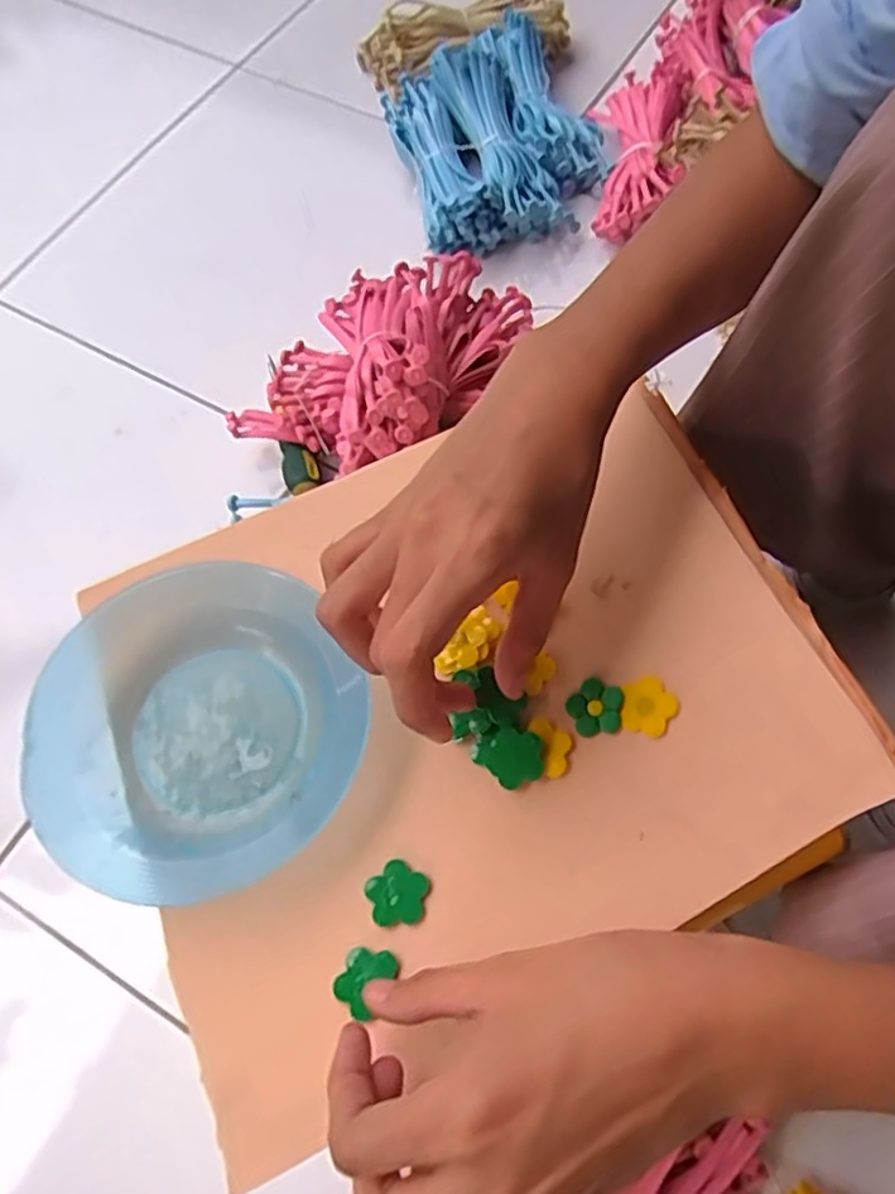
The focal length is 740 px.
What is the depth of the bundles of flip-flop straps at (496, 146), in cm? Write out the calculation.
Edges: (500, 10), (573, 226)
Actual span ≈ 23.0 cm
Span in the image = √((573 - 500)² + (226 - 10)²) = 228 px
Distance from the camera = focal length · actual span / span in the image = 740 · 23.0 / 228 = 74.6 cm
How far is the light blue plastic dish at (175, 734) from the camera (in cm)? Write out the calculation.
Edges: (23, 734), (368, 734)
Actual span ≈ 13.6 cm
Span in the image = 368 - 23 = 345 px
Distance from the camera = focal length · actual span / span in the image = 740 · 13.6 / 345 = 29.2 cm
